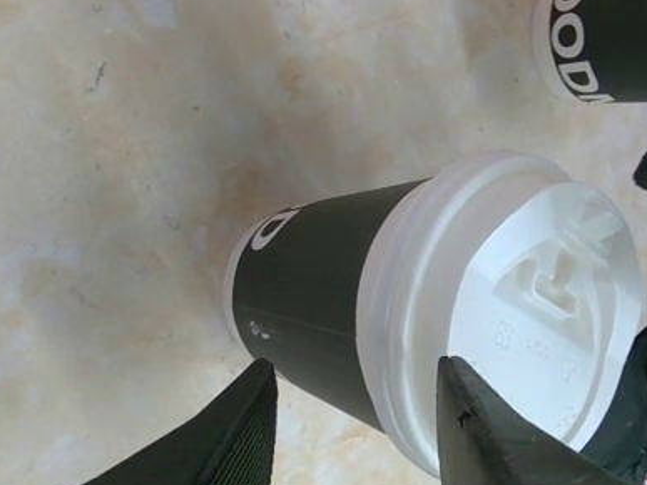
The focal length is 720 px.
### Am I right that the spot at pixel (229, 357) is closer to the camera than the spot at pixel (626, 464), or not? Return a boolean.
True

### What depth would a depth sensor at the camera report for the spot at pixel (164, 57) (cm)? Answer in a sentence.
The estimated depth of the spot at pixel (164, 57) from the camera is 24.9 cm.

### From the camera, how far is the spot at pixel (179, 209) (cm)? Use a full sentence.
The camera's distance to the spot at pixel (179, 209) comes out to 25.3 cm.

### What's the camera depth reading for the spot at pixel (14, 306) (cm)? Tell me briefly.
The depth of the spot at pixel (14, 306) is 22.3 cm.

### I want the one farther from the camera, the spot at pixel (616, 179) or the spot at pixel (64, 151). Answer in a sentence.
Ranking the spot at pixel (616, 179) and the spot at pixel (64, 151) by depth, the farther comes out as the spot at pixel (616, 179).

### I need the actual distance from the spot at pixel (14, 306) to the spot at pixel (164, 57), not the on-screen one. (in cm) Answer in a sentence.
The spot at pixel (14, 306) and the spot at pixel (164, 57) are 9.5 cm apart.

